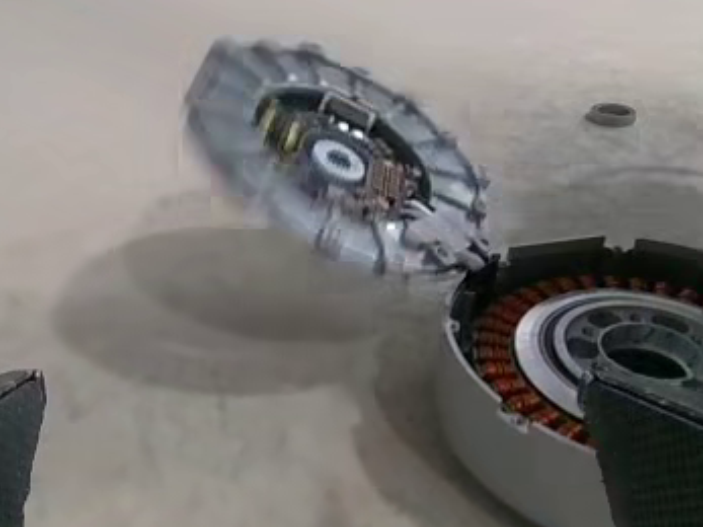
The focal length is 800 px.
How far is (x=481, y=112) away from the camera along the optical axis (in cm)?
38.2

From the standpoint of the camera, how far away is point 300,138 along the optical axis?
0.197 meters

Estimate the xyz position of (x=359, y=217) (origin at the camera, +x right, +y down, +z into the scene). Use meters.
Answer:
(0.001, -0.010, 0.190)

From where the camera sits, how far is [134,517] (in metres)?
0.163

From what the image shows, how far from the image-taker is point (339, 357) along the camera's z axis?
215 mm

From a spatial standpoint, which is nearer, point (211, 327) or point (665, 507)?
point (665, 507)

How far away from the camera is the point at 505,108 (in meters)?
0.389

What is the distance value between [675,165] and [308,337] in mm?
195

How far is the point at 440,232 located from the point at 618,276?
0.047 meters

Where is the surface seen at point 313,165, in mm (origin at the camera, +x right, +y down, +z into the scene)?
(-10, -23, 193)

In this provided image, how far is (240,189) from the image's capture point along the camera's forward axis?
7.06 inches

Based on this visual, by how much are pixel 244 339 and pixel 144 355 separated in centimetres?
2.8

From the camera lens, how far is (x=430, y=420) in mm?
197

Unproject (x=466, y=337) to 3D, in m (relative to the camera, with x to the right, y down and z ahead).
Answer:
(0.026, 0.017, 0.187)

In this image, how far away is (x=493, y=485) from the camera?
17.2cm

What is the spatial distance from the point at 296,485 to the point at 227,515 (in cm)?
1.7

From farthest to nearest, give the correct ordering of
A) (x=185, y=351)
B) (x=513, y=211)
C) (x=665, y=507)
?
(x=513, y=211), (x=185, y=351), (x=665, y=507)

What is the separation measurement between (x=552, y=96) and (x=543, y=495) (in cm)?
28.0

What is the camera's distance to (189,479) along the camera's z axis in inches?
6.83

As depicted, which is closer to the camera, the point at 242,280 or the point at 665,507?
the point at 665,507

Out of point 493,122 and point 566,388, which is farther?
point 493,122

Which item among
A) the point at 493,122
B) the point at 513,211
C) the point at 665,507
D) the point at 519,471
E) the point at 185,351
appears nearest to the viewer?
the point at 665,507

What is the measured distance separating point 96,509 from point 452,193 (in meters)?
0.118
